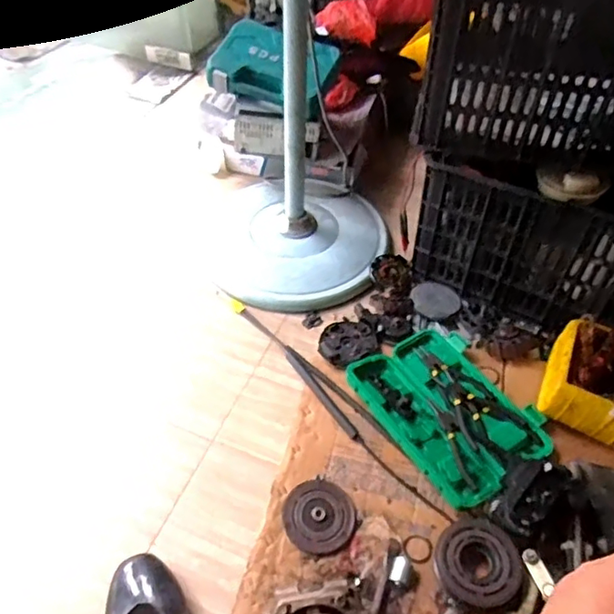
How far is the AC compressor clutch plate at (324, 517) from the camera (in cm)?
83.9
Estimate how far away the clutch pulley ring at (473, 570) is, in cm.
76.9
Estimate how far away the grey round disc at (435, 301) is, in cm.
111.4
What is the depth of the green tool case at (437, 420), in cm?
93.6
